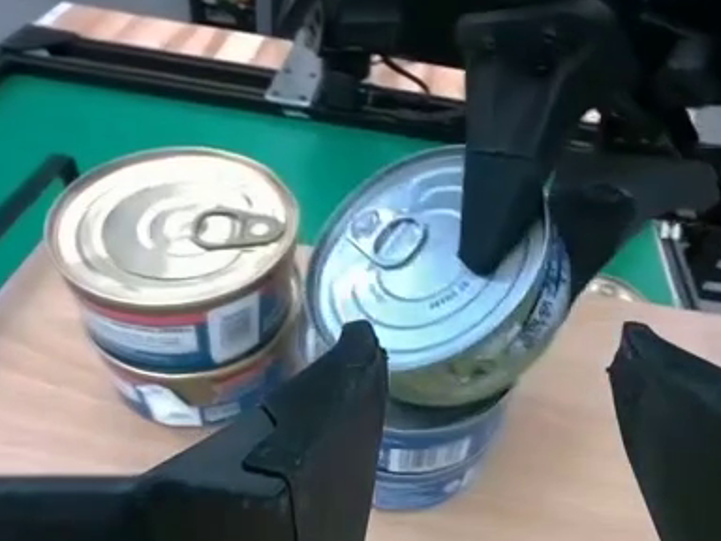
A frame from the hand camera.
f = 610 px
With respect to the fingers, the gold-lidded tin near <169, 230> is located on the left.
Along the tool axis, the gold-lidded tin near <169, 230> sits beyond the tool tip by 117 millimetres.
